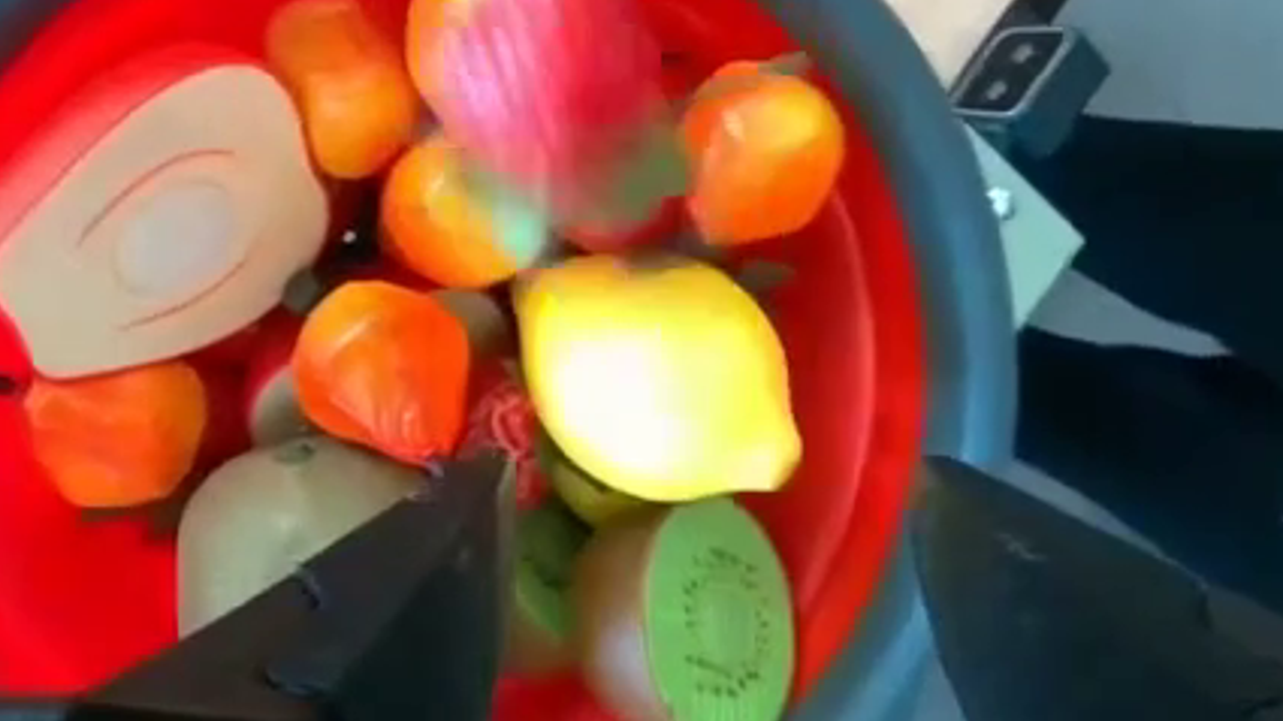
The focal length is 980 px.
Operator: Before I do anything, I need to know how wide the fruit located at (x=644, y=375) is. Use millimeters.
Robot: approx. 46 millimeters
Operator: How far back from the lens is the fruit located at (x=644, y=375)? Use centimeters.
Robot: approx. 16.6 centimeters
